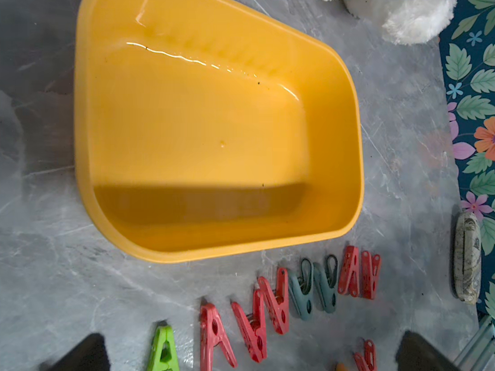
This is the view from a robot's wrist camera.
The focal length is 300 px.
The distance separating the red plastic clothespin near <367, 361> from the fingertips is 34 centimeters.
The estimated depth of the green clothespin near <164, 358> from the camera is 22 centimeters.
To line the gripper up with the green clothespin near <164, 358>, it needs to move 7 centimeters left.
